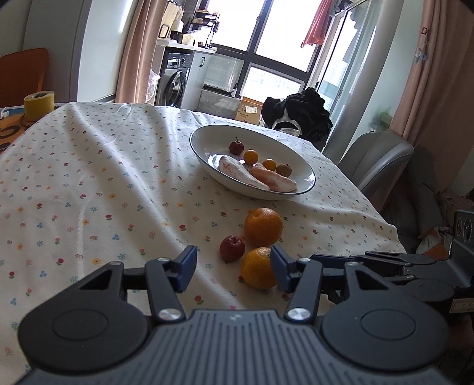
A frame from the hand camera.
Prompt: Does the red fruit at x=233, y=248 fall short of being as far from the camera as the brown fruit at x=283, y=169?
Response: yes

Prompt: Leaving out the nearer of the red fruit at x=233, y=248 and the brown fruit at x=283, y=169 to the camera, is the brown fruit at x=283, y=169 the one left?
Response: yes

